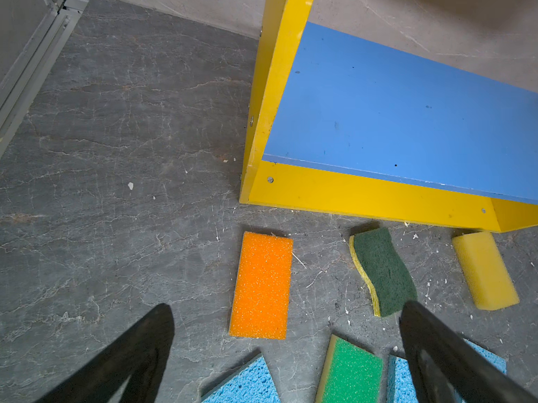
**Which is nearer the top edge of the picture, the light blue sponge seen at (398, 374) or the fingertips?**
the fingertips

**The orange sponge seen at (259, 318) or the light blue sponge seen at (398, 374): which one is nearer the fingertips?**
orange sponge

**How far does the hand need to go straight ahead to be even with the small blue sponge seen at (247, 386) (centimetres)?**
7.7

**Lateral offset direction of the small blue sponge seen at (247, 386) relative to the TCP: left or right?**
left

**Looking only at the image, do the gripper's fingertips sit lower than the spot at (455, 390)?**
no

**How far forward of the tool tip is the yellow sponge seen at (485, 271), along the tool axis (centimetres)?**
22.3

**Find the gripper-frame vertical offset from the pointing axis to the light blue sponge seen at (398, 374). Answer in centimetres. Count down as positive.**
25.4

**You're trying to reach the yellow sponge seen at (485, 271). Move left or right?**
right

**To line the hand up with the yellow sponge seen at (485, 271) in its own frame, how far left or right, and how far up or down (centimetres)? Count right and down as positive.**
[32.6, 20.4]

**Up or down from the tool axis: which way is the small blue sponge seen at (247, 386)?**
down

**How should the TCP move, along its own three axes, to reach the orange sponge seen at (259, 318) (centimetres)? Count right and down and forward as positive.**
[-3.4, 17.3, 12.3]

